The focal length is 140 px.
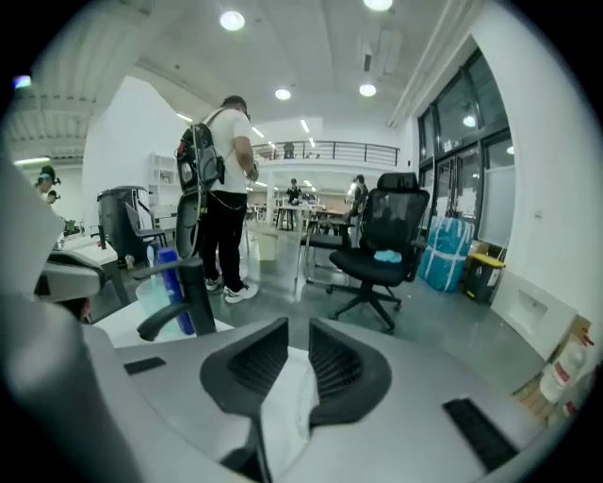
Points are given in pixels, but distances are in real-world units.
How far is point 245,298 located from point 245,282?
288 mm

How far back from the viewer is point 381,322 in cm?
91.6

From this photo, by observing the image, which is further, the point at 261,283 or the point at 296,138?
the point at 296,138

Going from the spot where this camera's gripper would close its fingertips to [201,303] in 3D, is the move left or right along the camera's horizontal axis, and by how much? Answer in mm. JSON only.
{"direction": "left", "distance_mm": 151}

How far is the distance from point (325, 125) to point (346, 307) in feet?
19.959

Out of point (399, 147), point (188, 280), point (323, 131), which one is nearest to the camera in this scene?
point (188, 280)

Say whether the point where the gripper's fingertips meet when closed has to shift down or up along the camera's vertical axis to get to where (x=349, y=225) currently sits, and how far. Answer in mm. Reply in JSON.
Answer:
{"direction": "up", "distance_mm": 229}

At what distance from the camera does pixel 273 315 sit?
97.0 cm

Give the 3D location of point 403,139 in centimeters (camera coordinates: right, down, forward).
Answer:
(342.3, -370.7, 355.1)

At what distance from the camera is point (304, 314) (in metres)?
1.005

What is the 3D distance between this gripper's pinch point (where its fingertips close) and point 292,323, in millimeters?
940

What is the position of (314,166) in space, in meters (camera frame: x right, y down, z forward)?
(0.413, -2.988, 4.797)

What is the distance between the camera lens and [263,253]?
1908mm

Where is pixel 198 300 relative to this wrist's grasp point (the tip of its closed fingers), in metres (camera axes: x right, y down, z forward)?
(-0.153, 0.027, 0.077)

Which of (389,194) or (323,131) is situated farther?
(323,131)

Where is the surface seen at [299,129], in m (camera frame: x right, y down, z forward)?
(-0.151, -4.719, 4.734)

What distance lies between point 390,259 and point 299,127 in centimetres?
622.1

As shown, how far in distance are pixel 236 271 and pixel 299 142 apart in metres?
5.797

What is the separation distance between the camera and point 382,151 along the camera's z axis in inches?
164.00

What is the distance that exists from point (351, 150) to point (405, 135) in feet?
6.404

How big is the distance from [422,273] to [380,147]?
4791 millimetres

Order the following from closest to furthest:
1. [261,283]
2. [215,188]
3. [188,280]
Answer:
1. [188,280]
2. [215,188]
3. [261,283]

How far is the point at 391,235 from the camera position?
3.314ft

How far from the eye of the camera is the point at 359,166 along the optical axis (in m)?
4.366

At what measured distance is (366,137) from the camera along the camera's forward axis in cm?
415.5

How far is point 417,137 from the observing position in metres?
2.978

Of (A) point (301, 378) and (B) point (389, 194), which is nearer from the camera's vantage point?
(A) point (301, 378)
